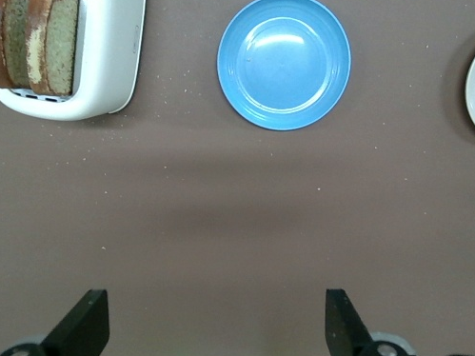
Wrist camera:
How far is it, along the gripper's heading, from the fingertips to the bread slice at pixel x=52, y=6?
It's 7.6 inches.
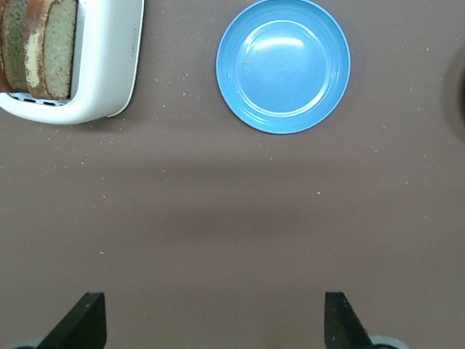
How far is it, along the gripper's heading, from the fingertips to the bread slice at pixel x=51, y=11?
It's 7.7 inches.
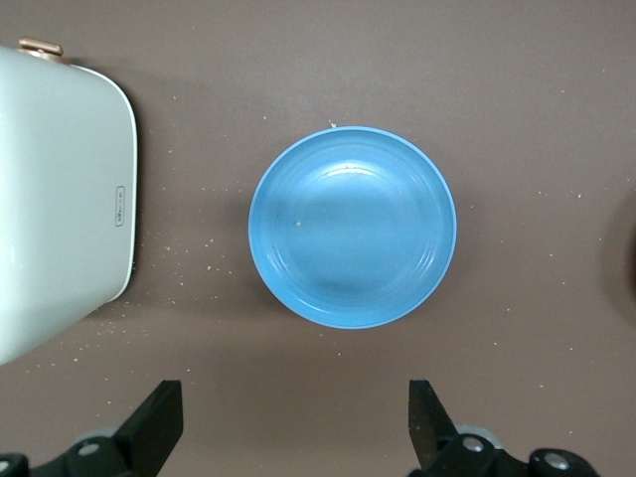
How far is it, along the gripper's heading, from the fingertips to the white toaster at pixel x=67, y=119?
It's 4.7 inches.
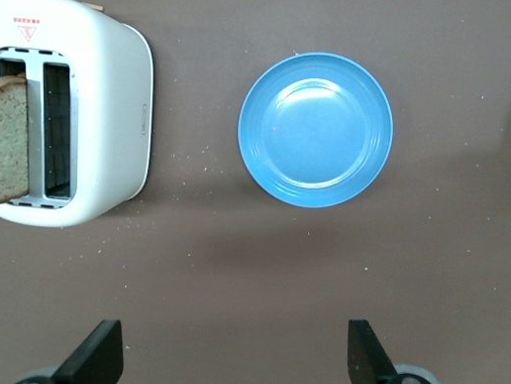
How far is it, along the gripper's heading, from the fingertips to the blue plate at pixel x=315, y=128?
It's 14.1 inches.
